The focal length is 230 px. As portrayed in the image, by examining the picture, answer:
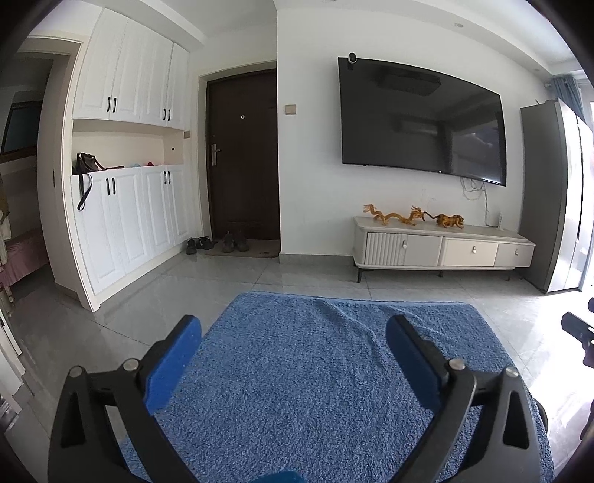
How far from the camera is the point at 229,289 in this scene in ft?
5.087

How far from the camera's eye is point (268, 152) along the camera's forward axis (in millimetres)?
2233

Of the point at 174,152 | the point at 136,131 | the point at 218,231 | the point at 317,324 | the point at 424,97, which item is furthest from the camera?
the point at 218,231

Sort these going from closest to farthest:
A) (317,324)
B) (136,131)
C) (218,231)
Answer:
(317,324) → (136,131) → (218,231)

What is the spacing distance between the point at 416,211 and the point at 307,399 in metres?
1.633

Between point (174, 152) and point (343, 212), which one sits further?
point (174, 152)

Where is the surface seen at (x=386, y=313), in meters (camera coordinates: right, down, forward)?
(0.201, 0.136, 0.456)

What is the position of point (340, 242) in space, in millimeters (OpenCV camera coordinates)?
(370, -67, 1797)

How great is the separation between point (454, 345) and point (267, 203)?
2.250m

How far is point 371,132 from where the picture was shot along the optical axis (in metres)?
1.439

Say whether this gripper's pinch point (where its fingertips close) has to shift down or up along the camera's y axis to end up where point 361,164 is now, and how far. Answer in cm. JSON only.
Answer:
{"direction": "up", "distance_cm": 66.5}

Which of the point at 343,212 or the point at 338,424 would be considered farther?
the point at 343,212

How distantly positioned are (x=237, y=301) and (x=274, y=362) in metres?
0.207

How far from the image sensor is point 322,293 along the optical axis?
4.872 ft

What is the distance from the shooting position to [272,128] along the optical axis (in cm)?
214.8

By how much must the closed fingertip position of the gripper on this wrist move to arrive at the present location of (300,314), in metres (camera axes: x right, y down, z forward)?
(0.014, 0.098, 0.335)

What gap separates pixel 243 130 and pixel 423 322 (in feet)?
8.098

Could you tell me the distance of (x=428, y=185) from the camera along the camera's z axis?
5.015ft

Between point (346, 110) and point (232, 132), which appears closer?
point (346, 110)

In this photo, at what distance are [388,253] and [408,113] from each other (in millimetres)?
1094

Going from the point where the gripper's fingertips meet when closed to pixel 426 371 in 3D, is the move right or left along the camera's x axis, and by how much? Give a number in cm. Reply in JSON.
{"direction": "right", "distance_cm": 4.9}

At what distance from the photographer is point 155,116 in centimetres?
156.8

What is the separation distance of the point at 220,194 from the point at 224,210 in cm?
18.8

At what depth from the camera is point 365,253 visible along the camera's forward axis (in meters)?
1.510

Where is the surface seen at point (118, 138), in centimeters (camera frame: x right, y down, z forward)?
(-156.9, -99.7, 139.7)

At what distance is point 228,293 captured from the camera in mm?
1503

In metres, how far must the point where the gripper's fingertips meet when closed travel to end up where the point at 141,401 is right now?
0.096
